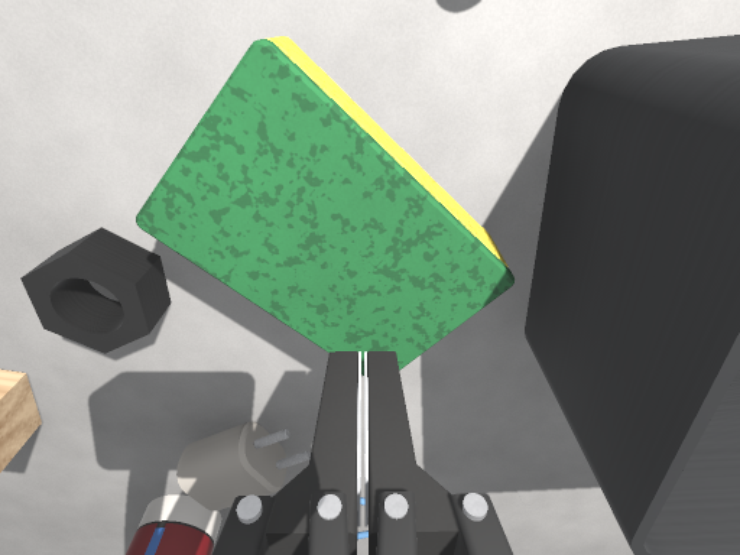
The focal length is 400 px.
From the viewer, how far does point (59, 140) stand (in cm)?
13.4

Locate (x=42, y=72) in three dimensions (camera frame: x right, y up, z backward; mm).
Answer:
(-100, 62, -123)

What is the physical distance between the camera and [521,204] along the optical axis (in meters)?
0.146

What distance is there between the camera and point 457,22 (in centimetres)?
11.6

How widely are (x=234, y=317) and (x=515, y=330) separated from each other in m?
0.122

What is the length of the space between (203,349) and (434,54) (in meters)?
0.150

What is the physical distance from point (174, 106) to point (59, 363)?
0.451 feet

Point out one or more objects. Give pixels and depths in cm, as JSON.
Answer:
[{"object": "plug", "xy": [234, 466], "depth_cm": 18.8}, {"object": "nut", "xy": [87, 304], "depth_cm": 15.9}, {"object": "sponge", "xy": [321, 214], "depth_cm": 11.4}]

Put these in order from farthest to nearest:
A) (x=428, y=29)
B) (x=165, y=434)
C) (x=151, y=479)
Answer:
(x=151, y=479) > (x=165, y=434) > (x=428, y=29)

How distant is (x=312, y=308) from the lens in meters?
0.131

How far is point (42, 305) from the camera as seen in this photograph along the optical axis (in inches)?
5.68

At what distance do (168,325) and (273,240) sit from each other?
88 mm

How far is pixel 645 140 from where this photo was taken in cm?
8.8

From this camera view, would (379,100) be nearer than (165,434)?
Yes

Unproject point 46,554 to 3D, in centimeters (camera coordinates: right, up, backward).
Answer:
(-22.7, -19.4, -28.4)

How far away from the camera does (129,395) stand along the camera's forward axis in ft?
0.651

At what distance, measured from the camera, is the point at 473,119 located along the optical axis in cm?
13.1

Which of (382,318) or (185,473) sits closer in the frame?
(382,318)
